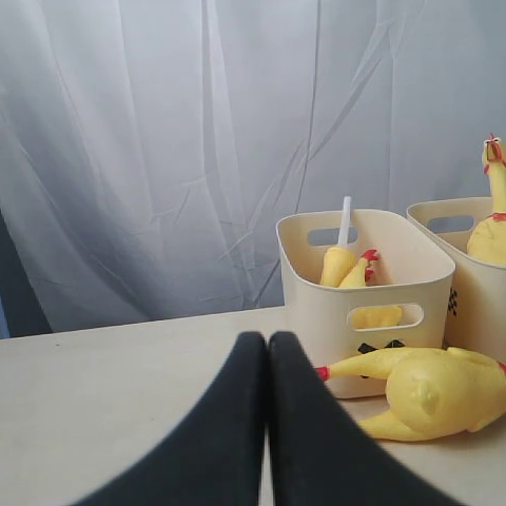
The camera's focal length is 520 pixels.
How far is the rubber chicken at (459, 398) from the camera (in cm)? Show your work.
Actual size ≈ 7.9 cm
Opposite edges: (459, 348), (459, 431)
Apparent size = 431 - 348 = 83 px
Distance from the camera = focal length · actual size / apparent size = 520 · 7.9 / 83 = 49.5 cm
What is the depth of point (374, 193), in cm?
90.2
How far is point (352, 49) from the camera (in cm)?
80.5
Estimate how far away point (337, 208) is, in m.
0.90
